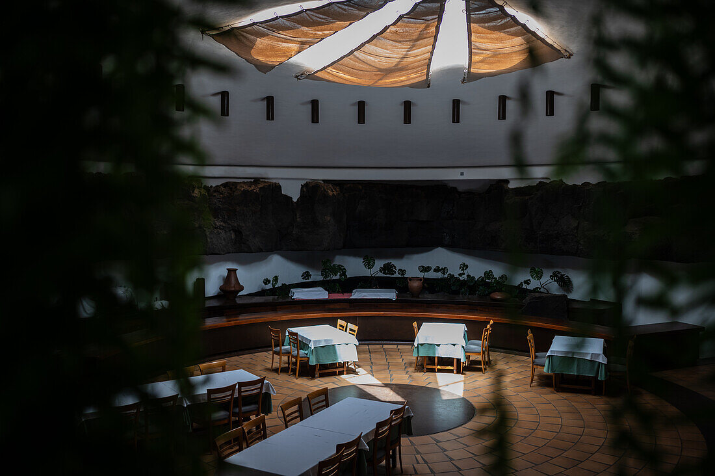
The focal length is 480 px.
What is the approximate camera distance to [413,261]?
13.9 m

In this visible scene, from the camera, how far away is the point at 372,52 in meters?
8.33

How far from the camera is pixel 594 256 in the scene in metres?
0.51

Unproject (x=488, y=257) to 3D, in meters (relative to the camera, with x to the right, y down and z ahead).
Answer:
(3.61, 0.55, 13.18)

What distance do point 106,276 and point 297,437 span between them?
419 cm

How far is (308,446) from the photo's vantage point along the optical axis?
13.4 feet

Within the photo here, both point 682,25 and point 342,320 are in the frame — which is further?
point 342,320

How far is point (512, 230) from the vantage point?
1.58 feet

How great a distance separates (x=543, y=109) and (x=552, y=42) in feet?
12.7

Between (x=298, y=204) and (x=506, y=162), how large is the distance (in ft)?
17.4

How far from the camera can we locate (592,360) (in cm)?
698

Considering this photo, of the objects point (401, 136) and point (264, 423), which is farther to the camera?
point (401, 136)

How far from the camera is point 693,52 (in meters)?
0.49

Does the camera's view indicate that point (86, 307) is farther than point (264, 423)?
No

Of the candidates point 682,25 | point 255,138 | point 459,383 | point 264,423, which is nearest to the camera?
point 682,25

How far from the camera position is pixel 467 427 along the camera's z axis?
19.5 feet

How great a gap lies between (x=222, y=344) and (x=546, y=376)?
596cm

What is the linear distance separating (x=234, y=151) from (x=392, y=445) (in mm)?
8385

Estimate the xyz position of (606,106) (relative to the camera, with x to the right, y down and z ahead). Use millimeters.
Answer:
(276, -145, 530)

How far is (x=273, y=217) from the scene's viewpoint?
11.6 metres

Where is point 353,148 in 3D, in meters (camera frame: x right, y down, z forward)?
(-0.09, -2.34, 12.53)

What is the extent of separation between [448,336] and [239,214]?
553 cm

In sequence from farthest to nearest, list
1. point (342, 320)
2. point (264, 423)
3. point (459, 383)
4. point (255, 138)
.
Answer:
point (255, 138), point (342, 320), point (459, 383), point (264, 423)
